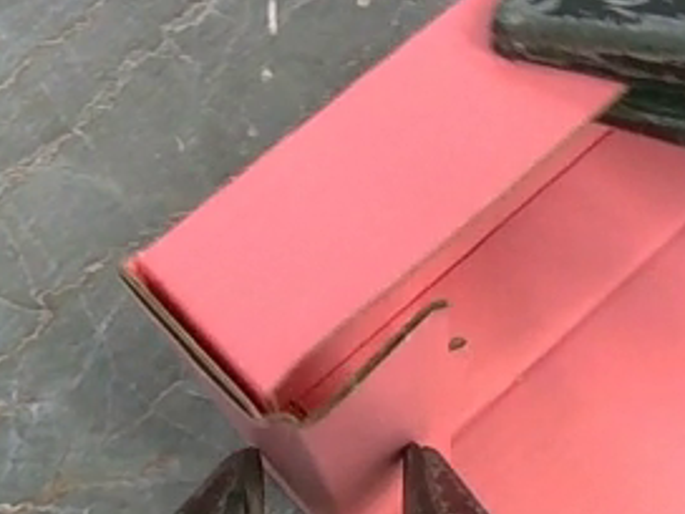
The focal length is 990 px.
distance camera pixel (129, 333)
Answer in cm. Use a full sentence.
Pixel (129, 333) is at a depth of 18 centimeters.

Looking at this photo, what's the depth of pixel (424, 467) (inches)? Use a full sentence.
From where the picture was taken, pixel (424, 467) is about 5 inches away.

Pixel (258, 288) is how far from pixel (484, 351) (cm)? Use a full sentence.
The real-world distance between pixel (484, 351) and pixel (258, 288) is approximately 9 centimeters.

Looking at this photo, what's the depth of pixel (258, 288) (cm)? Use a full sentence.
The estimated depth of pixel (258, 288) from the camera is 11 centimeters.

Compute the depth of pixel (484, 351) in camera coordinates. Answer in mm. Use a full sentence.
Pixel (484, 351) lies at roughly 186 millimeters from the camera.

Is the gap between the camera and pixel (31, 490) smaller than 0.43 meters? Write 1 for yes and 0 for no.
1

